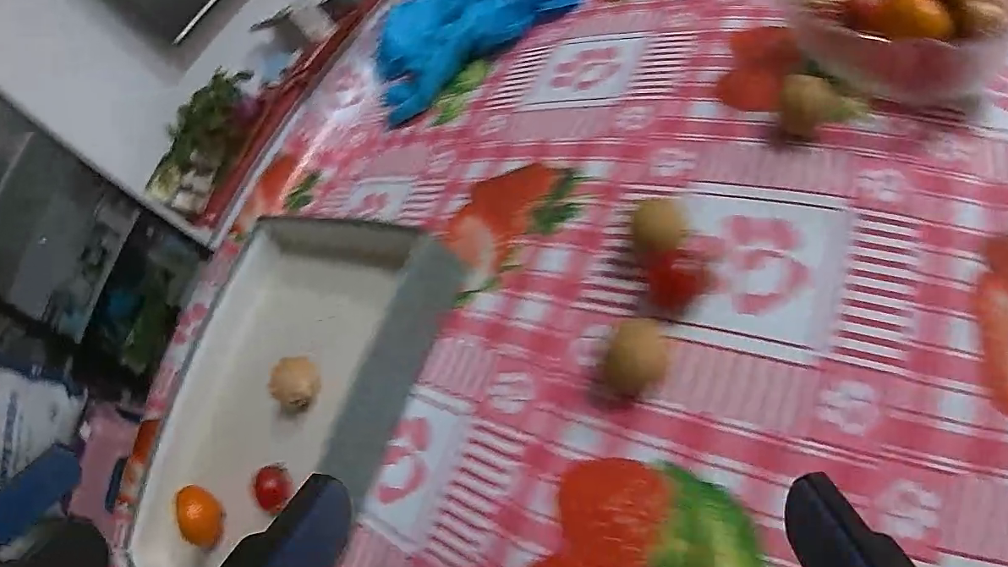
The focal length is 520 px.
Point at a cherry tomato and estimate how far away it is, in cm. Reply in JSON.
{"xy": [680, 274], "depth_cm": 18.2}
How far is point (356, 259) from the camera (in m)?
0.30
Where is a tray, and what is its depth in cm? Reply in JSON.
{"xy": [356, 297], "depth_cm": 28.6}
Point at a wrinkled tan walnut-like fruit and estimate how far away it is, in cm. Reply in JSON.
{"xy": [294, 381], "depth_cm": 25.0}
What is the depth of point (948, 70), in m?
0.15
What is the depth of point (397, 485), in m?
0.22
